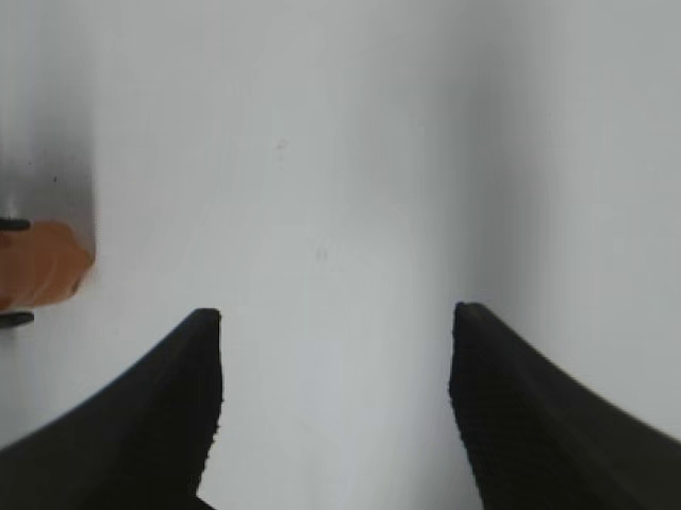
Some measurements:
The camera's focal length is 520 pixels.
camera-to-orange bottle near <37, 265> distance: 344 mm.
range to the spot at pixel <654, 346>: 353 mm.
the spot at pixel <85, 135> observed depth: 408 mm.
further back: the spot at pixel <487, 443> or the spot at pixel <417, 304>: The spot at pixel <417, 304>.
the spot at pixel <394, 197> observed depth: 376 mm.
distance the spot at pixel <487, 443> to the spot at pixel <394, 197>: 285 mm.
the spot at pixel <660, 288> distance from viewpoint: 351 mm.
